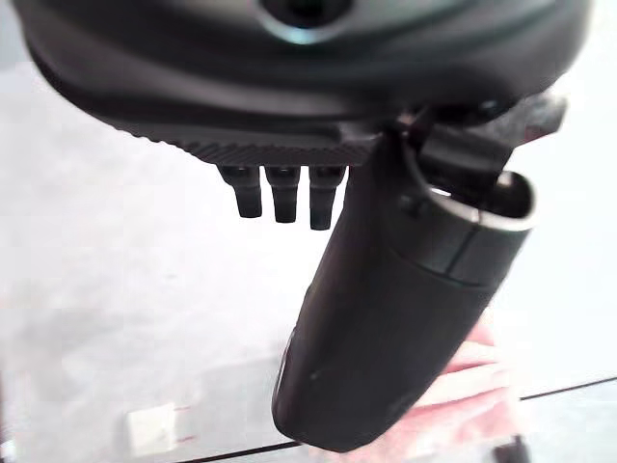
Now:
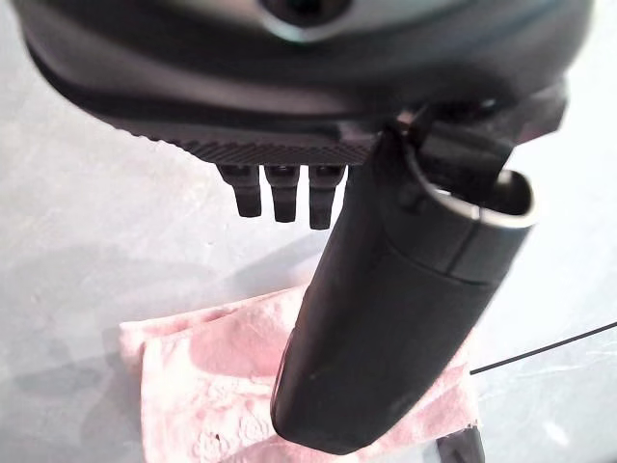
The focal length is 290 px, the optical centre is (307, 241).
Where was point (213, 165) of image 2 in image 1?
on the gripper
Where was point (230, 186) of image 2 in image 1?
on the gripper
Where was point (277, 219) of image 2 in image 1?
on the gripper
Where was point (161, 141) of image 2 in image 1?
on the gripper
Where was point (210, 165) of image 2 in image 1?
on the gripper
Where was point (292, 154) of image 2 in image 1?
on the gripper
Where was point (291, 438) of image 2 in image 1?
on the gripper
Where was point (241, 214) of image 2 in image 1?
on the gripper
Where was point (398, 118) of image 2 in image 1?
on the gripper
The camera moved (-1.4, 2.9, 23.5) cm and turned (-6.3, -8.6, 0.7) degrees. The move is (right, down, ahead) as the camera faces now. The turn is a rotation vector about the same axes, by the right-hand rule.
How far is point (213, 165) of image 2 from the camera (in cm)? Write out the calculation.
Match in image 1: it moves with the camera, so can't triangulate
Estimated depth ≈ 4.7 cm
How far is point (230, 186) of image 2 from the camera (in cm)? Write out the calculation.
Match in image 1: it moves with the camera, so can't triangulate
Estimated depth ≈ 5.0 cm
